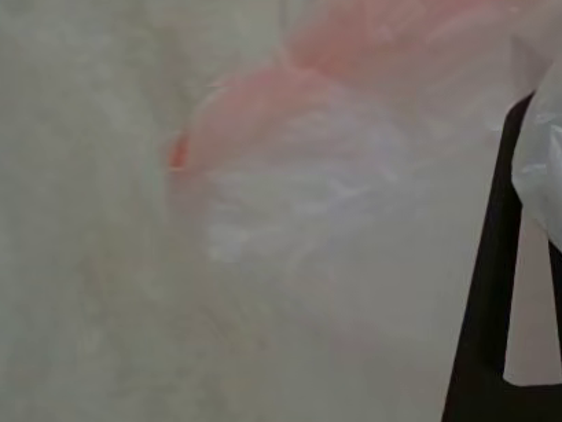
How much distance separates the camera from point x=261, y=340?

69.7 centimetres.

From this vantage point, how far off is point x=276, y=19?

77.9 centimetres.

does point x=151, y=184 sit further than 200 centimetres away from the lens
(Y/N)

N.

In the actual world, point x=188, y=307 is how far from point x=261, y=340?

6.4 centimetres.

